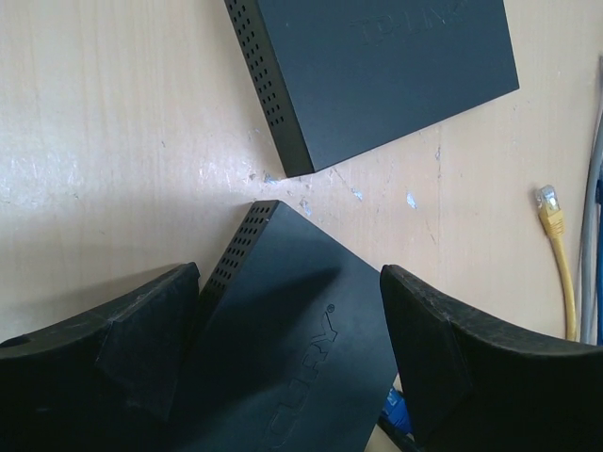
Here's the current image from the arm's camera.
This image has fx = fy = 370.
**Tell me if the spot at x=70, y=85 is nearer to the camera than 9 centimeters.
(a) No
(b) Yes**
(a) No

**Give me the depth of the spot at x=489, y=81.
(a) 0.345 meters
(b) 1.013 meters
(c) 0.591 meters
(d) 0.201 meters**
(d) 0.201 meters

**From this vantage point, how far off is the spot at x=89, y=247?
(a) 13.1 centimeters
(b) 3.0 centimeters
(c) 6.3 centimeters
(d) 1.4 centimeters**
(a) 13.1 centimeters

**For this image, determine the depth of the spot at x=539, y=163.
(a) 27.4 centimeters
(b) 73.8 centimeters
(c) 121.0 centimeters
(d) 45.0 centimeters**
(a) 27.4 centimeters

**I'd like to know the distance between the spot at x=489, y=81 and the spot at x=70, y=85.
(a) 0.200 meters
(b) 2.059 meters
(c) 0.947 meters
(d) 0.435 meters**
(a) 0.200 meters

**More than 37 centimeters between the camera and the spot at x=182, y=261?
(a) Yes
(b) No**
(b) No

